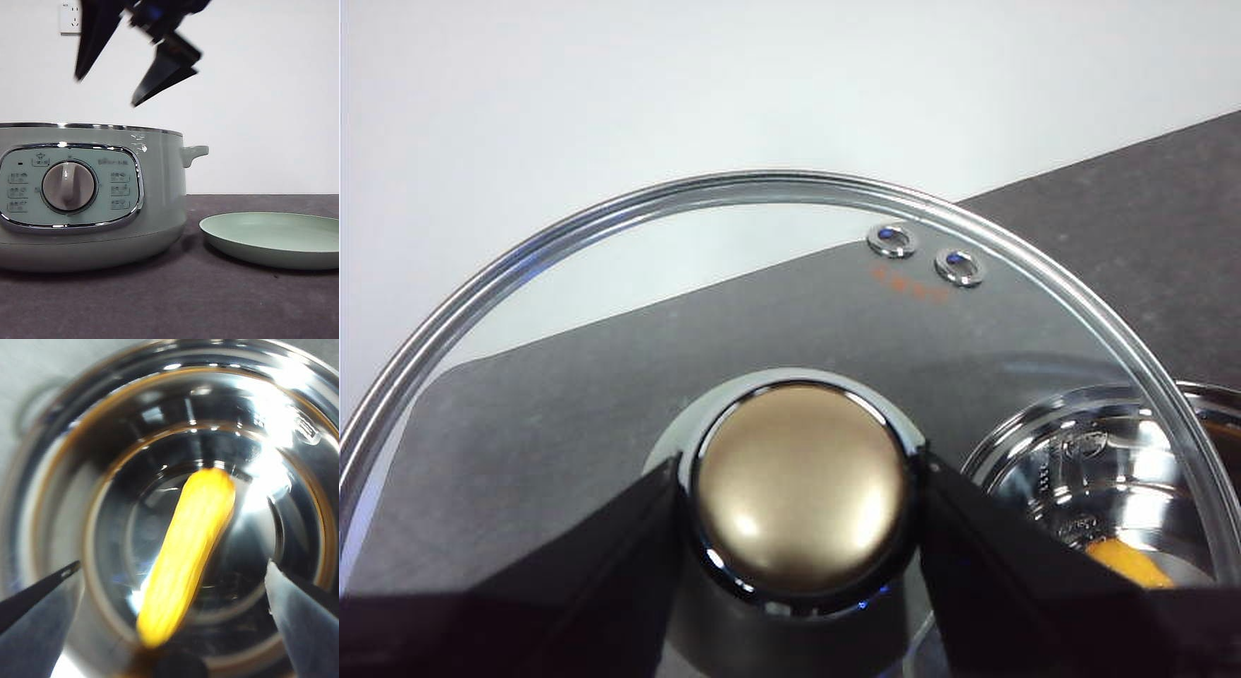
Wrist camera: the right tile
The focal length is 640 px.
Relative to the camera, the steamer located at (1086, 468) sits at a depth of 0.41 m.
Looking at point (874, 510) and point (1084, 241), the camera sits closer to point (874, 510).
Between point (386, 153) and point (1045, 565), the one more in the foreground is point (1045, 565).
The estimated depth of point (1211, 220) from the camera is 0.69 m.
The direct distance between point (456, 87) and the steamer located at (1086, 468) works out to 0.67 m.
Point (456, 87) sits 0.65 m from the camera.
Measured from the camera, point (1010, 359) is 0.55 m away.
